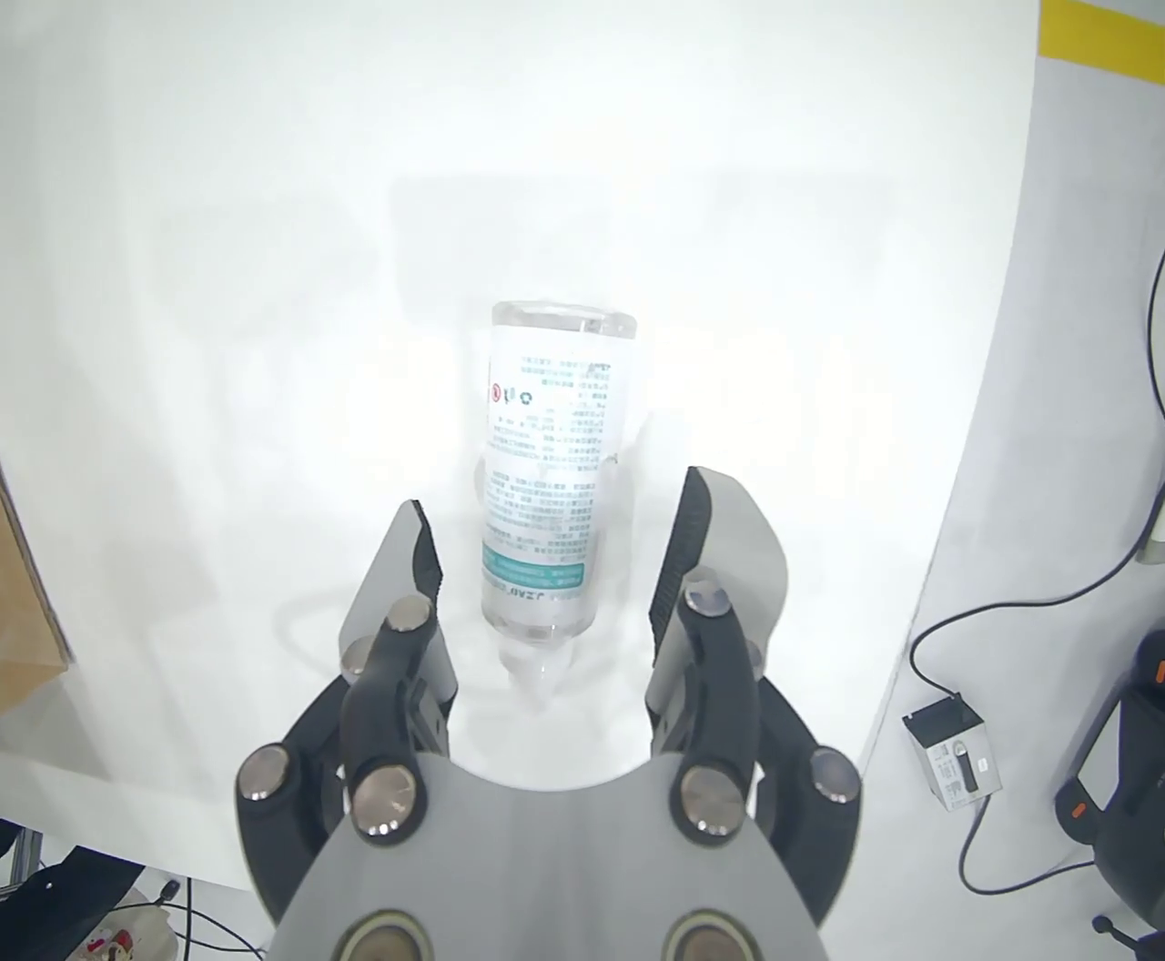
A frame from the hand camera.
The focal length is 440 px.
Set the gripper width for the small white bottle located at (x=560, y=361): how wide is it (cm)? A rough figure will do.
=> Roughly 4 centimetres.
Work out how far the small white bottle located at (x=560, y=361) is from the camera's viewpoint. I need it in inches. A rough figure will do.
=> Roughly 4 inches.
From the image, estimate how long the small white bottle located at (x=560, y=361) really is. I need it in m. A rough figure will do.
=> Roughly 0.10 metres.
